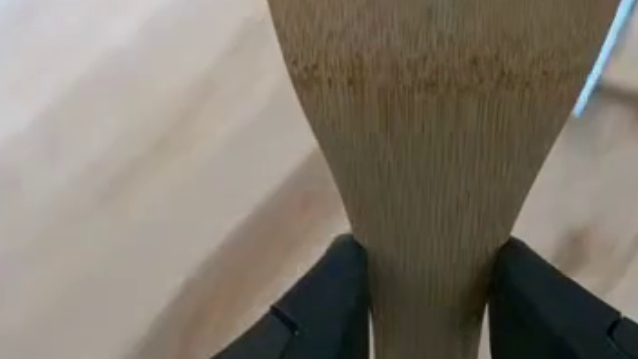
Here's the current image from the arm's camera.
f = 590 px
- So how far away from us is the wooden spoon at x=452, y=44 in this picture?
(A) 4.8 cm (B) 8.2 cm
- B
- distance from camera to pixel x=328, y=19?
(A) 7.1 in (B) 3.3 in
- B
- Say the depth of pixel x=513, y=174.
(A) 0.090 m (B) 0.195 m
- A
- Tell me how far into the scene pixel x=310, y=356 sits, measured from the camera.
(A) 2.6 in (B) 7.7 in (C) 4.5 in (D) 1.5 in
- A
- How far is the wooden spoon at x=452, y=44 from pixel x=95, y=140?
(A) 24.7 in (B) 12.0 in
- B
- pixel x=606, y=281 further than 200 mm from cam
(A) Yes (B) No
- A
